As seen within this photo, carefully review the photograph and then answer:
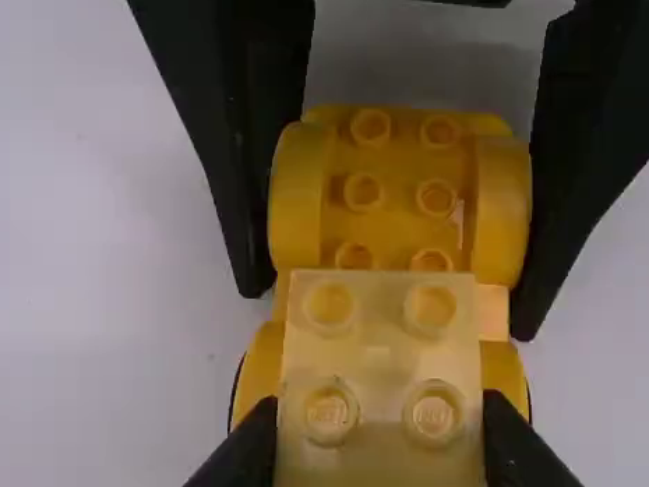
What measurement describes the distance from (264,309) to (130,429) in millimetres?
42

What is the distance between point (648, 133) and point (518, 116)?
6.6cm

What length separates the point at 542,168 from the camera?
109 millimetres

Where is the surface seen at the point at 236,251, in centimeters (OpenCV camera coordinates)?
(-1.9, 0.2, 12.3)

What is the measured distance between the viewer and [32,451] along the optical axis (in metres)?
0.14

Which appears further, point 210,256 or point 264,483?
point 210,256

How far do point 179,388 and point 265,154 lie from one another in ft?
0.21

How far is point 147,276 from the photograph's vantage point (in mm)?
147

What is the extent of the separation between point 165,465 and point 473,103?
0.404 feet

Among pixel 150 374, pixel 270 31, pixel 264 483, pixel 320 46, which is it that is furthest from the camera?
pixel 320 46

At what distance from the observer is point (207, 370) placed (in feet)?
0.46

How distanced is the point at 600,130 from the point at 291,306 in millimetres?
59

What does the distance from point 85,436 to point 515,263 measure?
0.11 metres

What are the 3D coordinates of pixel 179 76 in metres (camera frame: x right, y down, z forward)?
(-0.026, -0.030, 0.099)

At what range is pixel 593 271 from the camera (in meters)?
0.13

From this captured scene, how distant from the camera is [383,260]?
10.4 cm

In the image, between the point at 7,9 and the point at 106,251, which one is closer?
the point at 106,251

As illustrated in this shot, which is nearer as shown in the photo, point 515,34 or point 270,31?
point 270,31

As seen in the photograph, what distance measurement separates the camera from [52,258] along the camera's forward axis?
0.15 meters

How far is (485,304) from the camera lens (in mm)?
104

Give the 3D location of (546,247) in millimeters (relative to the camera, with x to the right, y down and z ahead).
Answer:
(43, 1, 103)

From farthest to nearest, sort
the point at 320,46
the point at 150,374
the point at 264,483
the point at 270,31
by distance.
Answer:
the point at 320,46, the point at 150,374, the point at 270,31, the point at 264,483

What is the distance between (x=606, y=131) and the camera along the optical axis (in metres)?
0.09
